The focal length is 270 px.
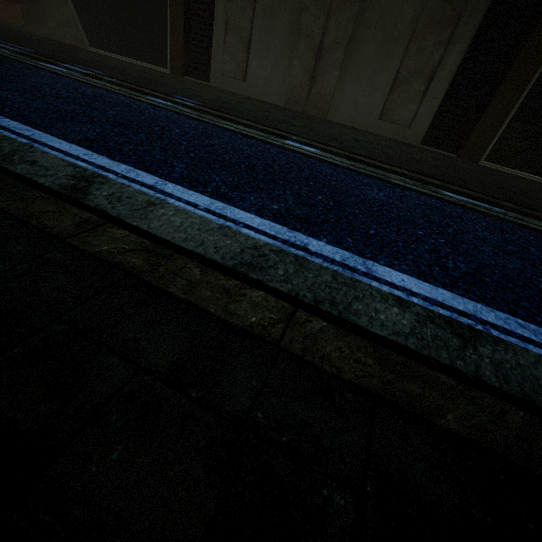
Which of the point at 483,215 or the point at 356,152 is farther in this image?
the point at 356,152

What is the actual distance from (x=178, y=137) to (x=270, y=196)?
74.6 inches

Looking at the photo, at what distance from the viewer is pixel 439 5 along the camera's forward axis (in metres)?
6.97

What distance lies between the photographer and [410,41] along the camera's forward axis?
24.6 feet

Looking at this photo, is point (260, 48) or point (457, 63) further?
point (260, 48)

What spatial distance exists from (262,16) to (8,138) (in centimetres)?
946

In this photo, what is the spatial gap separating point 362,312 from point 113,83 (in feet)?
25.0

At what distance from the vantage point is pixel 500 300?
195 centimetres

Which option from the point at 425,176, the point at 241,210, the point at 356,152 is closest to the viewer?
the point at 241,210

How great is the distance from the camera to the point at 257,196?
8.30 ft

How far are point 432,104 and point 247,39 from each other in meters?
6.26

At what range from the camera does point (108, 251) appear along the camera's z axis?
144 cm

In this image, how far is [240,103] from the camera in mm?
7555

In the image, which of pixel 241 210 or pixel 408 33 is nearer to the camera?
pixel 241 210

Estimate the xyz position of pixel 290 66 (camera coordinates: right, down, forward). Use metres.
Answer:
(0.65, -6.72, 8.91)

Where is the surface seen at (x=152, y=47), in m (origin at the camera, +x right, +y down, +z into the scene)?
(-4.56, -8.59, 10.39)

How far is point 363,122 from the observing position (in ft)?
29.1

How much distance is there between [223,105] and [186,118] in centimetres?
236

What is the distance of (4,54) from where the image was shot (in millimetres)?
6020

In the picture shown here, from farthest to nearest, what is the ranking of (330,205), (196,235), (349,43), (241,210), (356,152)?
(349,43) → (356,152) → (330,205) → (241,210) → (196,235)

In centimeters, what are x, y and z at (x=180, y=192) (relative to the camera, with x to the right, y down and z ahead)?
(-75, -65, 225)

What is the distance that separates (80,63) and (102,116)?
5.80 meters

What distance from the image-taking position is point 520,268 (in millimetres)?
2504
